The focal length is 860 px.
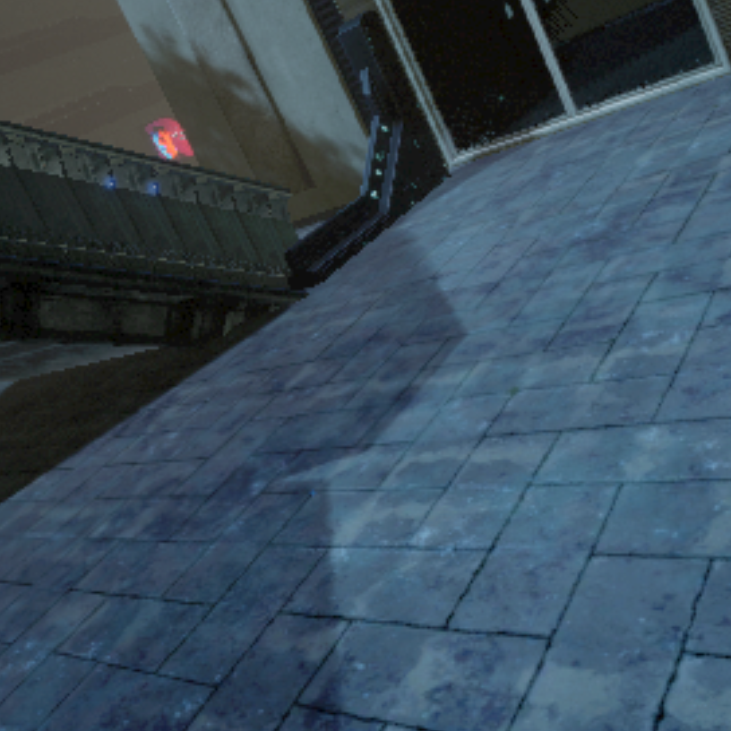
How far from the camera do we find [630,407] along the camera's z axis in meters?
4.04

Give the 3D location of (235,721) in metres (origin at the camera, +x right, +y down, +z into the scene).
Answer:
(-0.50, 1.26, 3.25)

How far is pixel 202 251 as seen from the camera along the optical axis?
823cm

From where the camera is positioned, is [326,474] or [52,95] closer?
[326,474]

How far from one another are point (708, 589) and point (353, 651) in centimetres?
124

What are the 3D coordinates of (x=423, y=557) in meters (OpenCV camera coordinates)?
(0.21, 0.76, 3.67)

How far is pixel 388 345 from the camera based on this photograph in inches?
242

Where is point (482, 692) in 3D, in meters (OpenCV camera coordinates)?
(0.34, 1.00, 2.89)

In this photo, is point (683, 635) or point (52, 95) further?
point (52, 95)

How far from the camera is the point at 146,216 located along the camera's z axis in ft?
25.4

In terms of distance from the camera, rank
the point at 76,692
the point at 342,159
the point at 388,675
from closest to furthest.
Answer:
the point at 388,675
the point at 76,692
the point at 342,159

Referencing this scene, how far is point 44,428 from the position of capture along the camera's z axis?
8.28 metres

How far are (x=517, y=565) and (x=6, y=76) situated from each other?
97.8ft

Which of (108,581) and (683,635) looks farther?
(108,581)

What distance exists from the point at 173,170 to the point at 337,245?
206 centimetres

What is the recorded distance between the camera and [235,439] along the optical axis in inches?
228

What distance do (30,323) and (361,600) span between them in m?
4.54

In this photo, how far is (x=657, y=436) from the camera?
3744 mm

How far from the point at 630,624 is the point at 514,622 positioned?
0.39m

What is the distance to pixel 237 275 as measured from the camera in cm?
837

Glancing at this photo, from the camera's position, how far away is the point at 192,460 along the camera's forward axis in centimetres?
577

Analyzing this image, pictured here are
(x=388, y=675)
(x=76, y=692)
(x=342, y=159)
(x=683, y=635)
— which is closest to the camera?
(x=683, y=635)

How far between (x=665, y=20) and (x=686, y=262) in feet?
17.1
